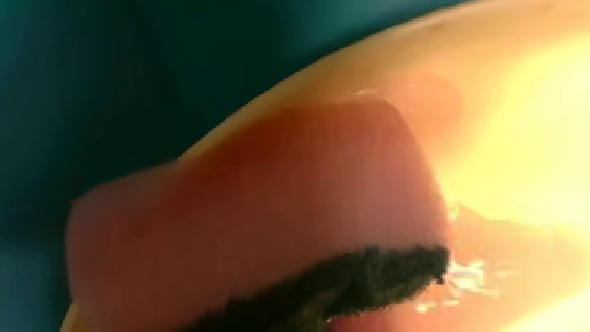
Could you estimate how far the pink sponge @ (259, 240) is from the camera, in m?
approximately 0.075 metres
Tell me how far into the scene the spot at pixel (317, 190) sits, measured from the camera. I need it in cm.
approximately 7.8 centimetres
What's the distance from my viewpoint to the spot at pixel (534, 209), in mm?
approximately 92 millimetres
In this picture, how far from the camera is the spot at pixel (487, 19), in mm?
approximately 80 millimetres
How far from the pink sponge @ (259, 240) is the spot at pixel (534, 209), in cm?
approximately 5.4 centimetres
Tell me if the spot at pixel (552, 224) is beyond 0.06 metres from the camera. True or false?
true
